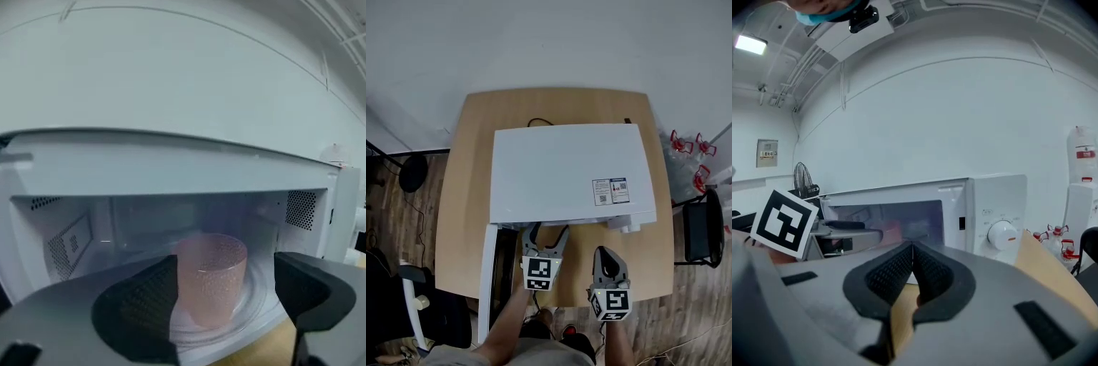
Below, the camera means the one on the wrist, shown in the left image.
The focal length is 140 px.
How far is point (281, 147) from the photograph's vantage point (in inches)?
33.64

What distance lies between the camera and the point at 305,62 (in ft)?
2.803

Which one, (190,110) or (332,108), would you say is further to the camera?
(332,108)

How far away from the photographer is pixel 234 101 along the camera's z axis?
0.773 metres

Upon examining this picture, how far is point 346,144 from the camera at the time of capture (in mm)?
1059

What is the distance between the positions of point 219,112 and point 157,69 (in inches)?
16.50

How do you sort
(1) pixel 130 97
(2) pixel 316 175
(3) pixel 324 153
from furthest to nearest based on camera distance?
(3) pixel 324 153 → (1) pixel 130 97 → (2) pixel 316 175

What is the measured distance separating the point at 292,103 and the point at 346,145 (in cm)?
126.6

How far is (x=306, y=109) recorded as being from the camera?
34.72 inches

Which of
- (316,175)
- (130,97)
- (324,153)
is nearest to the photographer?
(316,175)

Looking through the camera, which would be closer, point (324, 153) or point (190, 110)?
point (190, 110)

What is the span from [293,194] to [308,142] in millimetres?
1225

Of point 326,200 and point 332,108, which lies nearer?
point 326,200

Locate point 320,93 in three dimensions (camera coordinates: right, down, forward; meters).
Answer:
(1.376, -1.006, 0.909)

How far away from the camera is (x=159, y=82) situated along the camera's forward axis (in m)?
0.698

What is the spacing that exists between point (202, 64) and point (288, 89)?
2.451ft

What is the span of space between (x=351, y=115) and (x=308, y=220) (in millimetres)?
2678

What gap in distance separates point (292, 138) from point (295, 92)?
440 millimetres

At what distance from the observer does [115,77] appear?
65.7 cm

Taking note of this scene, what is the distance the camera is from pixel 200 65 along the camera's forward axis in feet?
2.369

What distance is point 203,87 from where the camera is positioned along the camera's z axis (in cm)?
73.7

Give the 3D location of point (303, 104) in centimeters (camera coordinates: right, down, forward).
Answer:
(99.6, -72.0, 87.0)

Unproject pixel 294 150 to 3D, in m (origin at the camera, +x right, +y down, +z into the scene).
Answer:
(0.852, -0.271, 0.879)
